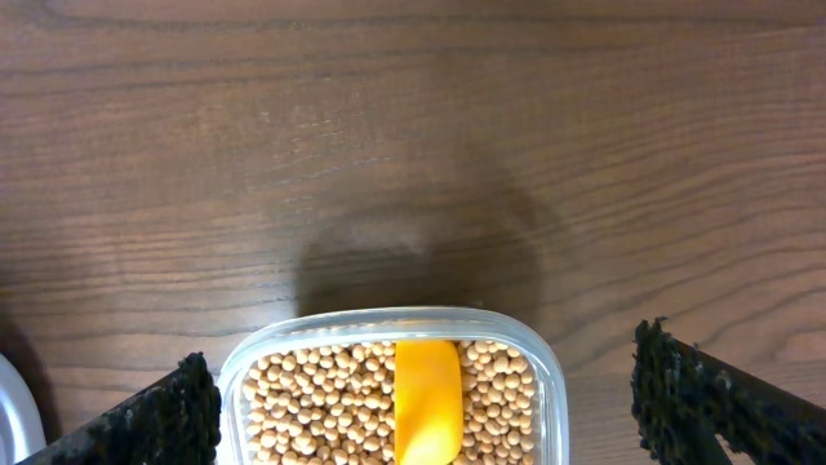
<question>Project the fingertip-to-bright yellow scoop located at x=429, y=375 vector onto the approach axis: how long is it?
A. 0.7 in
B. 1.4 in
C. 2.8 in</question>
<answer>C. 2.8 in</answer>
<question>How far is the bright yellow scoop located at x=429, y=375 laterally from where the fingertips are, in inches?</question>
<answer>Right 0.3 in</answer>
